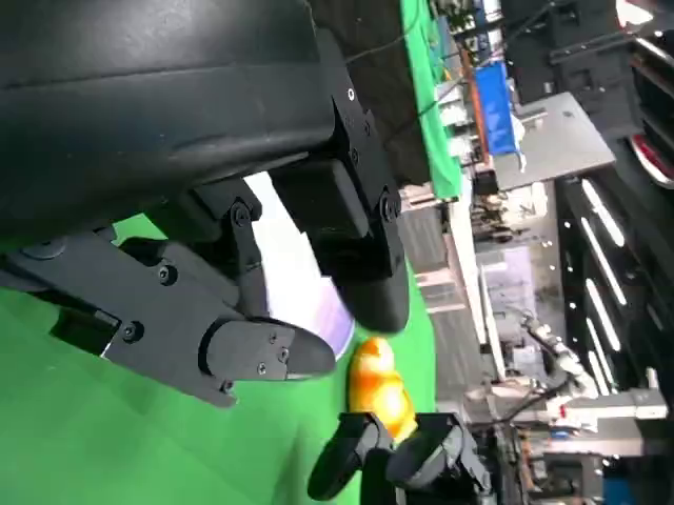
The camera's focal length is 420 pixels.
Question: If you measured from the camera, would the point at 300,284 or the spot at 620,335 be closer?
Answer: point at 300,284

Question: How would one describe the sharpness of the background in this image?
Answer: The background is rather soft and blurry, with little fine detail visible.

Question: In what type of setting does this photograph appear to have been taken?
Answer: A cluttered indoor workshop or laboratory

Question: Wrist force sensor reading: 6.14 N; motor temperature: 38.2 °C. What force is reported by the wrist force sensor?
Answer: The wrist force sensor reports a force of 6.14 N.

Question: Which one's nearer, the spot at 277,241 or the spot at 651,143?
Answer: spot at 277,241

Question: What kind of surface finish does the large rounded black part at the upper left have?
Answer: Smooth with a faint seam

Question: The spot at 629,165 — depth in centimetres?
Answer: 464.7

